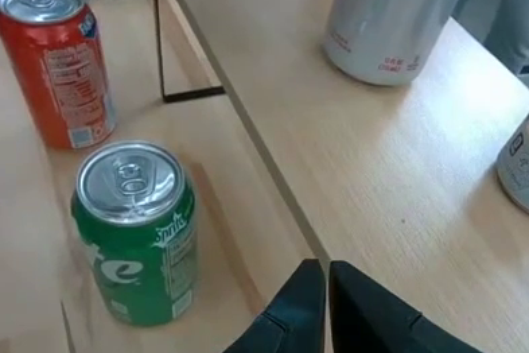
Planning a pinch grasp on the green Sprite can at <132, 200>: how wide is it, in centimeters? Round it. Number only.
6
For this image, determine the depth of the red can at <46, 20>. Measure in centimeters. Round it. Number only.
29
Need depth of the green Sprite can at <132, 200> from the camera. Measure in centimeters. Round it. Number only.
21
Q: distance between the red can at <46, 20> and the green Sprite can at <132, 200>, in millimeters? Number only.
165
